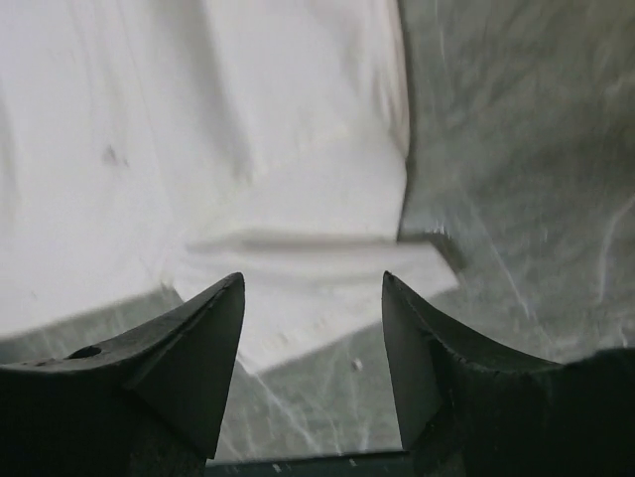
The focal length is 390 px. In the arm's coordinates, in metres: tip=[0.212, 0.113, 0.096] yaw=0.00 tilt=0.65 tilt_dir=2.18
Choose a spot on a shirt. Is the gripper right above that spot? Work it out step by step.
Shirt: at (317, 273)
Going straight down, the gripper lands at: (381, 217)
Offset right in the image ≈ -0.041 m
Offset up in the image ≈ -0.043 m
Image right, in the arm's axes = (cos(yaw), sin(yaw)) = (cos(0.00), sin(0.00)) = (1.000, 0.000)
Image up, in the arm's axes = (-sin(yaw), cos(yaw)) = (0.000, 1.000)
Move = offset right × image right + offset up × image up = -0.041 × (1.000, 0.000) + (-0.043) × (0.000, 1.000) = (-0.041, -0.043) m
New position = tip + move = (0.212, 0.113) + (-0.041, -0.043) = (0.171, 0.070) m
Length of the move = √((-0.041)² + (-0.043)²) = 0.059 m
Lined up (within 0.02 m)? 0.059 ≥ 0.02, so no
